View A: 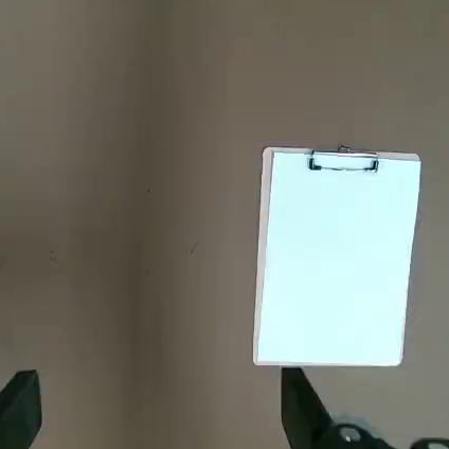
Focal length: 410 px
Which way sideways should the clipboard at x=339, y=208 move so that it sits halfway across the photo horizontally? left
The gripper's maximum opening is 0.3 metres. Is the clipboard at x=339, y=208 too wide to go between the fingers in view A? no
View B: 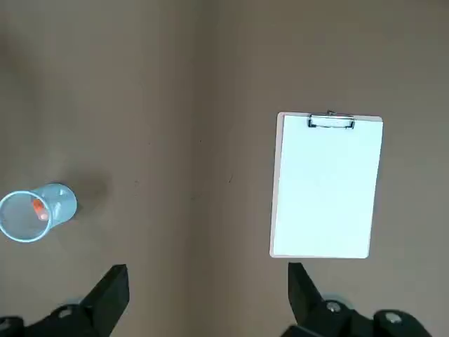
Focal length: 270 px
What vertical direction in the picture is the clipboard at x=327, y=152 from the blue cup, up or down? up
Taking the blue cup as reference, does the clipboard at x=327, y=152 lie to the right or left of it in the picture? right
